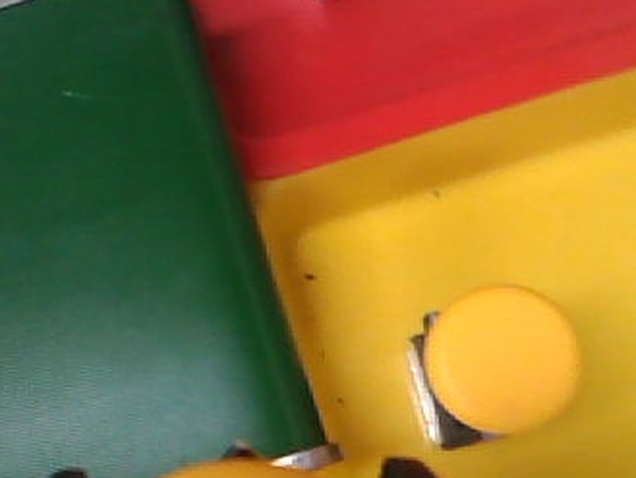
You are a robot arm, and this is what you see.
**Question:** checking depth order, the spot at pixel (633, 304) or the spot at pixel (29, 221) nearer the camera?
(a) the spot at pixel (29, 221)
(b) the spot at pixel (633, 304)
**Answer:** (a)

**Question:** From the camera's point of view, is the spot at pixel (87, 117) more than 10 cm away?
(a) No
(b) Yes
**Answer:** (b)

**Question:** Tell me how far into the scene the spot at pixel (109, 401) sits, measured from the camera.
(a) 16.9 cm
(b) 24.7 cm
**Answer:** (b)

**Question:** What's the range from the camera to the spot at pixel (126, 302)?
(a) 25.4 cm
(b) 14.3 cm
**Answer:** (a)

